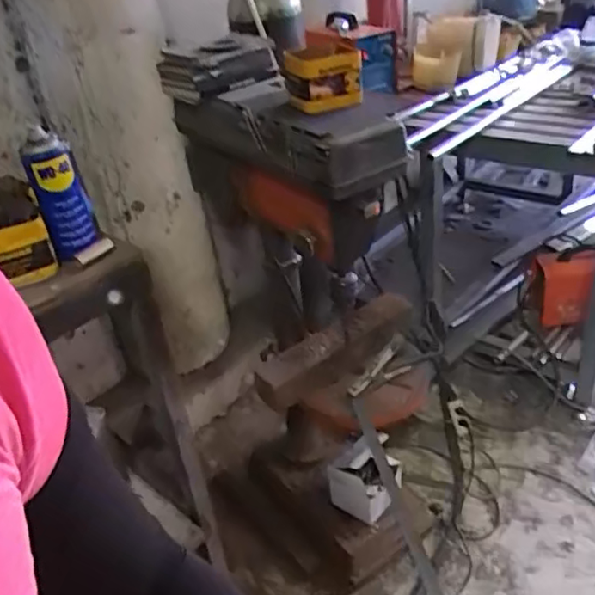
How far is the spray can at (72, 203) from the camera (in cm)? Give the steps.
Edges: (31, 125), (91, 261)
Actual size ≈ 21.9 cm
Size in pixels = √((91 - 31)² + (261 - 125)²) = 149 px
Focal length ≈ 620 px
Depth = focal length × actual size / size in pixels = 620 × 21.9 / 149 = 91.1 cm
